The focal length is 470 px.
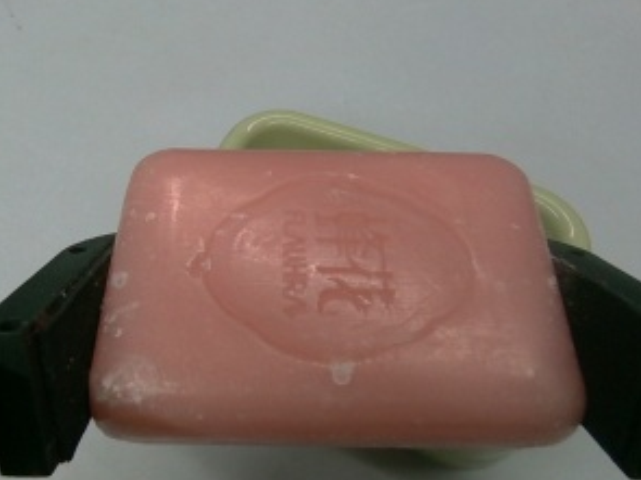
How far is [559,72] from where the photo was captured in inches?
9.22

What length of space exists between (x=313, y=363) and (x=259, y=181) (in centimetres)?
3.3

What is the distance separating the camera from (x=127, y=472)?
0.139m

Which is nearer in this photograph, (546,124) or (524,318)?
(524,318)

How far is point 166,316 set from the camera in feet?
0.230

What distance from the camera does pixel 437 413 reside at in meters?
0.068

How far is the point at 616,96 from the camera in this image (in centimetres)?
22.7

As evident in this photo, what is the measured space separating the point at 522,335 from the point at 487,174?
0.030m

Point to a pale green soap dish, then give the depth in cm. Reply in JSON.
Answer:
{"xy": [563, 213], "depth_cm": 15.2}

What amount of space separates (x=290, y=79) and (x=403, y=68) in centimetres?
5.5

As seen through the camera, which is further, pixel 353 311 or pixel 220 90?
pixel 220 90

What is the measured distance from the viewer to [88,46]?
23.8 centimetres

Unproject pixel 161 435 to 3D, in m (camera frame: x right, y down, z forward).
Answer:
(-0.023, 0.028, 0.066)

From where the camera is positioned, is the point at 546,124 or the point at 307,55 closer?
the point at 546,124

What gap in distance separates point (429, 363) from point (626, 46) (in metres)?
0.248

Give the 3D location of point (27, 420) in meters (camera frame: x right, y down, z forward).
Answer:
(-0.041, 0.025, 0.062)

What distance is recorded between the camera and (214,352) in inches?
2.67

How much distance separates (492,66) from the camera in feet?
0.773
